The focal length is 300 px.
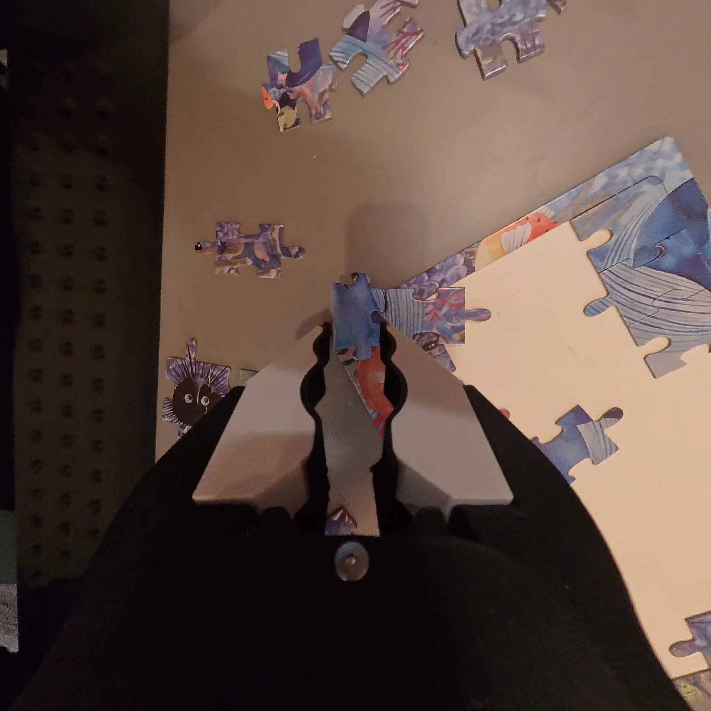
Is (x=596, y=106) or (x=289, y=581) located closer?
(x=289, y=581)

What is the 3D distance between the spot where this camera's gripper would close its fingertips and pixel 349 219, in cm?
7.9

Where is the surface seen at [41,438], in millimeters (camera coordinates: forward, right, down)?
(207, -218, 57)

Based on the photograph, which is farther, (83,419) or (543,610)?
(83,419)

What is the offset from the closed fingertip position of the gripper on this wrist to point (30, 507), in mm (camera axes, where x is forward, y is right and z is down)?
(61, -233, 123)

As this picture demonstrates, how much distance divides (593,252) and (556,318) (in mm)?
41

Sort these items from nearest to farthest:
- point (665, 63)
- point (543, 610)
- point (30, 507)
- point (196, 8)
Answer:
point (543, 610) < point (665, 63) < point (196, 8) < point (30, 507)

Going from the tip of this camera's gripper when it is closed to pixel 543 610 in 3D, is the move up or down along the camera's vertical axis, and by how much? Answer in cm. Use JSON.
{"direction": "down", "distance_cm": 5.3}

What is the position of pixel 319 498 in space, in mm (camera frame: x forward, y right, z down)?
(204, -25, 98)

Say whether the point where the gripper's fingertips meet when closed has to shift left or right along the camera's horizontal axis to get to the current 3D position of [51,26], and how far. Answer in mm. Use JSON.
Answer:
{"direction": "left", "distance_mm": 177}

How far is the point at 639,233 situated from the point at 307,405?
20.6 cm

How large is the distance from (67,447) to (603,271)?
14.13 inches

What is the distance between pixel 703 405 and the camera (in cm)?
16.7

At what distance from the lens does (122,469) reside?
0.207 metres

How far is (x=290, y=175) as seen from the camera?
191 mm

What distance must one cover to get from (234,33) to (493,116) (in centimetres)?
17.0

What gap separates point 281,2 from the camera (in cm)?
18.3

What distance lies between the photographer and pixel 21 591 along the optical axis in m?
0.221

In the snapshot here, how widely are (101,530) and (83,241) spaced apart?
7.74 inches

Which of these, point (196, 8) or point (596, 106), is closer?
point (596, 106)

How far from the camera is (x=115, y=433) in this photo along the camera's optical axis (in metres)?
0.203

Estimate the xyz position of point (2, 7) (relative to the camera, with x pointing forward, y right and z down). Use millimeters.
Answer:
(161, -190, -187)

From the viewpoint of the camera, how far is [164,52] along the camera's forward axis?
0.194m

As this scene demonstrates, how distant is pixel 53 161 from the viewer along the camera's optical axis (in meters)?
0.189

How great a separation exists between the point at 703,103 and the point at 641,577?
0.875ft

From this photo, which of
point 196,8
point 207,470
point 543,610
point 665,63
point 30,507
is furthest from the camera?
point 30,507

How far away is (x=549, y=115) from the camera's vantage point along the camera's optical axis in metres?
0.168
